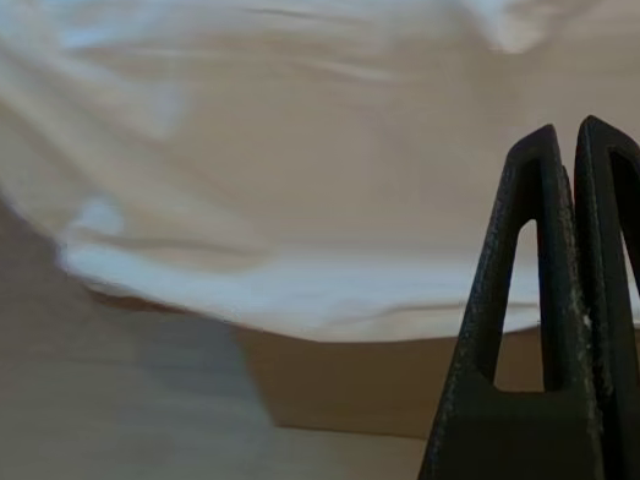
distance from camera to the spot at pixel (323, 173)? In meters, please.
About 0.564 meters from the camera.
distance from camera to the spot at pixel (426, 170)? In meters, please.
About 0.531 meters from the camera.
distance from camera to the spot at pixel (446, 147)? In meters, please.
About 0.514 meters from the camera.
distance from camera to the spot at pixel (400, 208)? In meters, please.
About 0.560 meters from the camera.
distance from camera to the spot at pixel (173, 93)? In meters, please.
About 0.565 meters from the camera.
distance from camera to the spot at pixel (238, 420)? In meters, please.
About 0.939 meters from the camera.
